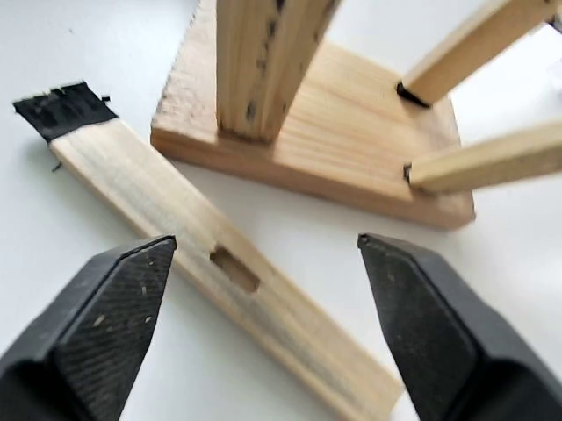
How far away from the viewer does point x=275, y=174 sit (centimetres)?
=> Around 16.3 cm
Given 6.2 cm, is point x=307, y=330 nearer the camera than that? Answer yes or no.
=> No
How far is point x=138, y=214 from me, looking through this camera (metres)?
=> Around 0.127 m
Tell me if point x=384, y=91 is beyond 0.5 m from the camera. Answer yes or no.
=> No
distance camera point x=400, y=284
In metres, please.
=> Around 0.070 m
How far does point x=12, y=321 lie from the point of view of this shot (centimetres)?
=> Around 11.2 cm
